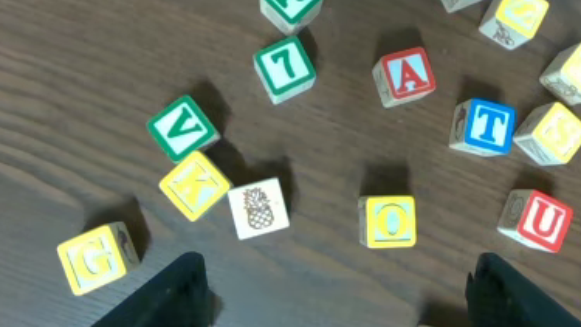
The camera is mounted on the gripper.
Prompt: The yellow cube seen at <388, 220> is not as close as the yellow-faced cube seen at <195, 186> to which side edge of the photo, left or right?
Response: left

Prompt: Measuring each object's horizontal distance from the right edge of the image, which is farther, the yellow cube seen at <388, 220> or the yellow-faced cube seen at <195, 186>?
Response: the yellow-faced cube

